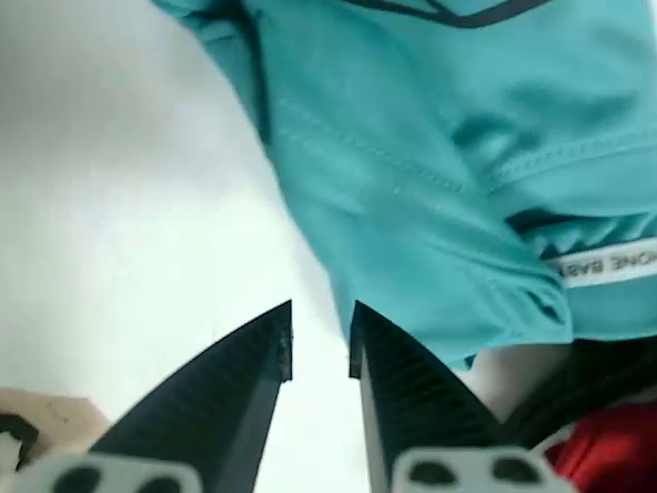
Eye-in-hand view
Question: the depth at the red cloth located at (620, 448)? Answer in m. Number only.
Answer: 0.146

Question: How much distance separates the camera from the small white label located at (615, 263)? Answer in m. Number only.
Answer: 0.145

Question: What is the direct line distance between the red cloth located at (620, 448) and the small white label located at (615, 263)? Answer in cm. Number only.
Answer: 5.4

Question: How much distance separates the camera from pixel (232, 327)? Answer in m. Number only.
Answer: 0.200

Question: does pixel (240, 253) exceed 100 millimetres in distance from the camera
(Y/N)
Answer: Y.

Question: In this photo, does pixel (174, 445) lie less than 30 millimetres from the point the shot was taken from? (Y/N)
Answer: N.

